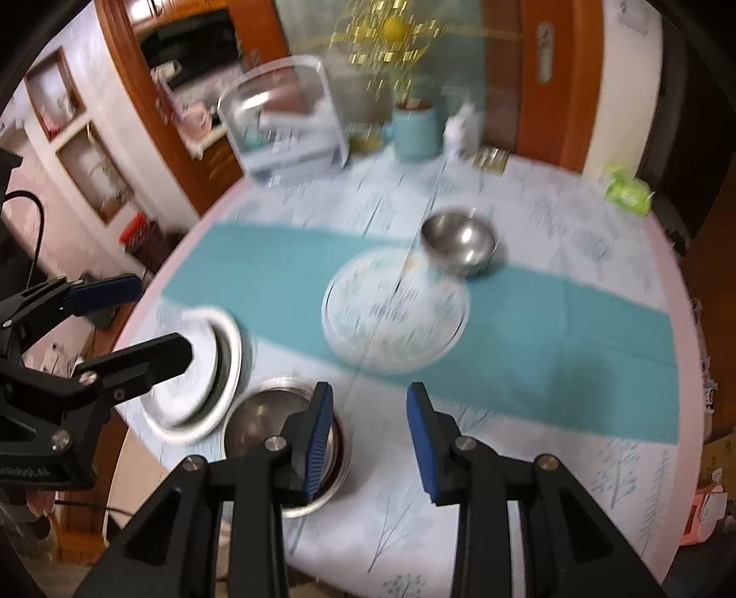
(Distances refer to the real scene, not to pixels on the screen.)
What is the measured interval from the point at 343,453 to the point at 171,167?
4.764 ft

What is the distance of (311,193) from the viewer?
558 mm

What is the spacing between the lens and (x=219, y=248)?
0.516 meters

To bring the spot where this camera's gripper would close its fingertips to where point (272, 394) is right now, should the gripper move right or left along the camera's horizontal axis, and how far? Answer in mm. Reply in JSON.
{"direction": "left", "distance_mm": 99}

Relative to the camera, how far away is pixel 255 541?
0.042 metres

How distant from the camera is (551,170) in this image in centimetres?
50.5

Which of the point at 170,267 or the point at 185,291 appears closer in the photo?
the point at 185,291

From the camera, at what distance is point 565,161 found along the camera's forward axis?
0.491m

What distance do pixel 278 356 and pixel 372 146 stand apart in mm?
558

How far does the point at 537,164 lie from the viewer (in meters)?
0.522

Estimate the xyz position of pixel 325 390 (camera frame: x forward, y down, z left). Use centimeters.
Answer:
(11.5, 3.1, 1.8)

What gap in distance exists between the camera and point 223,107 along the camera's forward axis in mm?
420

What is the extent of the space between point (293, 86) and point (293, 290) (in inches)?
19.07

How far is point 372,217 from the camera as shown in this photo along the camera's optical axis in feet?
1.570

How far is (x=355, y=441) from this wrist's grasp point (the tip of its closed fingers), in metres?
0.186

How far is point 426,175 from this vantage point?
53.0cm

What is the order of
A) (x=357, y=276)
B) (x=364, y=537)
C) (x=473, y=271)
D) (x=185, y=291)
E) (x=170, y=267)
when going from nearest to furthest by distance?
(x=364, y=537), (x=473, y=271), (x=357, y=276), (x=185, y=291), (x=170, y=267)

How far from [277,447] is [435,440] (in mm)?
49

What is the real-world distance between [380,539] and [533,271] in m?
0.402

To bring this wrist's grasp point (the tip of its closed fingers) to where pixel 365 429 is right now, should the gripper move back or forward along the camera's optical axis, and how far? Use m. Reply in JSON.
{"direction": "forward", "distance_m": 0.162}

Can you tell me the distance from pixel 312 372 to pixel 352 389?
5.6 centimetres

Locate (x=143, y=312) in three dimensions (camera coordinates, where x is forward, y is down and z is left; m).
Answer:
(0.466, -0.008, 0.494)

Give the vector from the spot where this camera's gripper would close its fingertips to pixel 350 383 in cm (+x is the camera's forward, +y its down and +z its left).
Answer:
(19.4, 4.3, 2.3)

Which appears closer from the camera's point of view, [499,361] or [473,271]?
[499,361]

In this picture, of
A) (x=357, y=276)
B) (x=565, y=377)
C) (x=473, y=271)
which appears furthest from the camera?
(x=357, y=276)

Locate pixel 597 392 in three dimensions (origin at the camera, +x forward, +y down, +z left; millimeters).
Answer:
(254, 95, -283)

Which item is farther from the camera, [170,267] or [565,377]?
[170,267]
